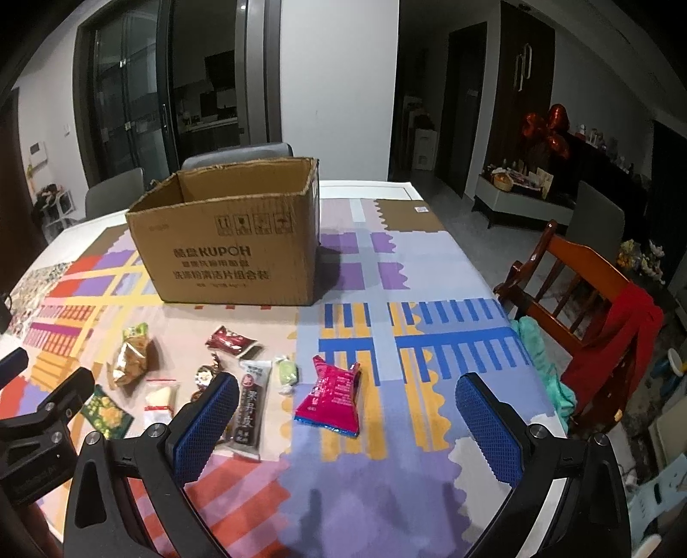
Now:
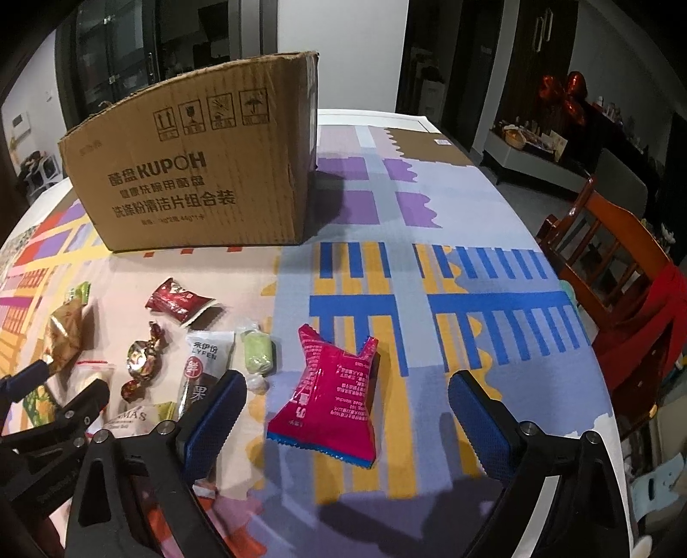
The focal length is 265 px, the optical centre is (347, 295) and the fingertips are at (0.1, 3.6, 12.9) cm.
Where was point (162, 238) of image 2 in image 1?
[211, 296]
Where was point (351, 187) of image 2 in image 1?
[346, 260]
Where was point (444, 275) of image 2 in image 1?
[407, 323]
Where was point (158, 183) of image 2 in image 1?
[214, 261]
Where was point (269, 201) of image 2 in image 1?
[291, 279]
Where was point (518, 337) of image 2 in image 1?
[460, 361]
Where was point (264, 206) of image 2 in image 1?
[288, 282]
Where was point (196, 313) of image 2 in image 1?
[245, 349]
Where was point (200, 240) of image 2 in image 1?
[241, 300]
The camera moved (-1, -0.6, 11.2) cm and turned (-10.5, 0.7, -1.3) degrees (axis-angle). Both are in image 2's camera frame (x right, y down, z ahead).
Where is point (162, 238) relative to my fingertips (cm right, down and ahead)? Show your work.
Same point in image 1: (211, 296)
Lens distortion: too large to triangulate
Estimated depth ≈ 20.0 cm
Right of the camera ≈ -17.3 cm
Down from the camera ≈ -5.4 cm
From the fingertips = (right, down, depth) - fingertips = (-17.3, -5.4, 20.0) - (0.1, 3.6, 12.9) = (-17.4, -9.0, 7.1) cm
Is that point where the fingertips would close? no
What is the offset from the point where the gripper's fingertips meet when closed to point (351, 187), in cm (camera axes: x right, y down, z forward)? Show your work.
Same point in image 1: (346, 260)
Lens distortion: too large to triangulate
Estimated depth ≈ 28.1 cm
Right of the camera ≈ 0.5 cm
Down from the camera ≈ -12.1 cm
From the fingertips = (right, down, depth) - fingertips = (0.5, -12.1, 28.1) - (0.1, 3.6, 12.9) = (0.4, -15.7, 15.2) cm
Is that point where the fingertips would close? no
